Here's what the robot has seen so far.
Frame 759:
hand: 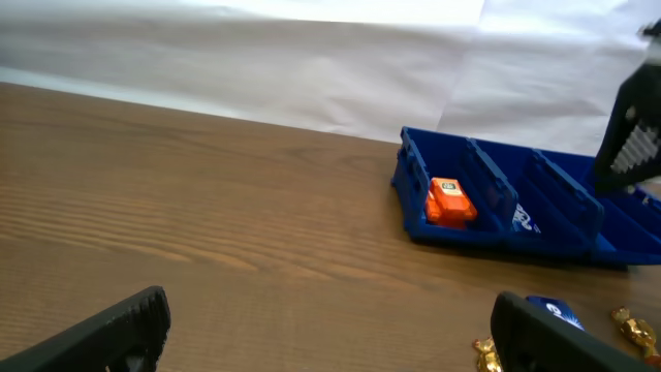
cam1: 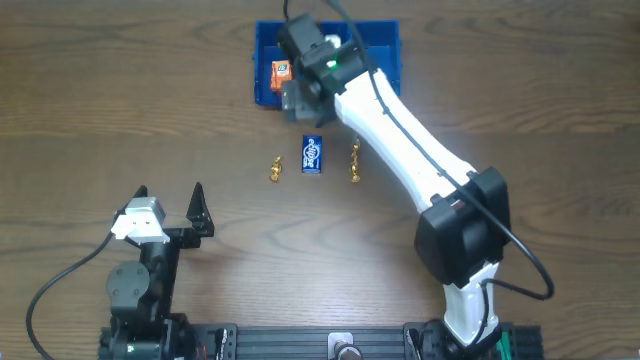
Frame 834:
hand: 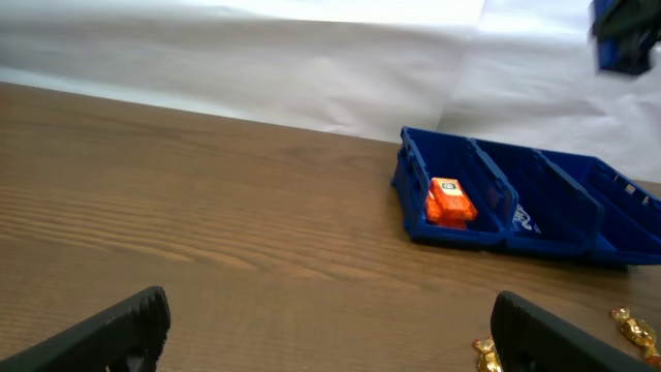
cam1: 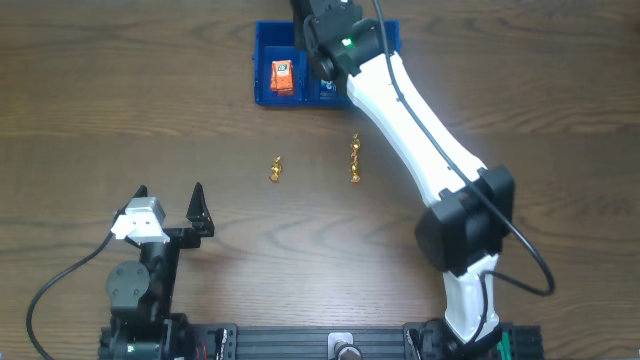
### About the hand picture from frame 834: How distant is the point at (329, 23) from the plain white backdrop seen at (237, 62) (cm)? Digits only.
17

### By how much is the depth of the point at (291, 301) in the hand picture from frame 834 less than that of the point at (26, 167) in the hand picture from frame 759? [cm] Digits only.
10

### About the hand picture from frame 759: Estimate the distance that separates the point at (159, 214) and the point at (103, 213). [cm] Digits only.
6

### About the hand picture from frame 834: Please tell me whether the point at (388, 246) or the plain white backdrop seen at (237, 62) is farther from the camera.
plain white backdrop seen at (237, 62)

